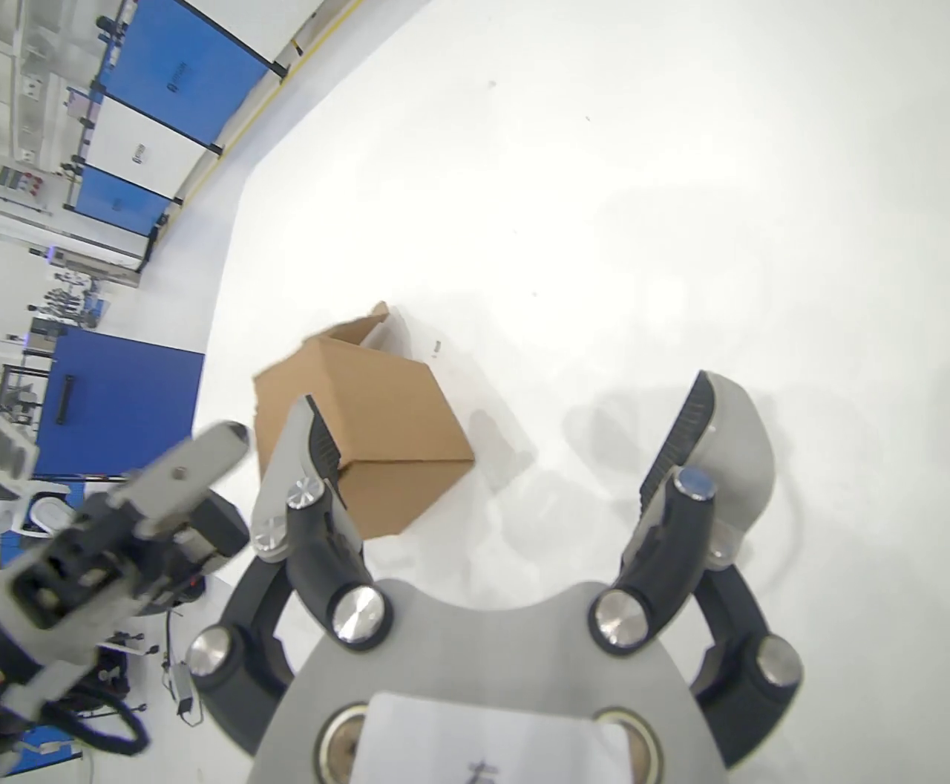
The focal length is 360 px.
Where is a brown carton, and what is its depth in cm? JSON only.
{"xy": [397, 433], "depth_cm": 17.1}
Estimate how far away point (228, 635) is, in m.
0.062
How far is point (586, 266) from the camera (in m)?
0.190
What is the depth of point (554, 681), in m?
0.050
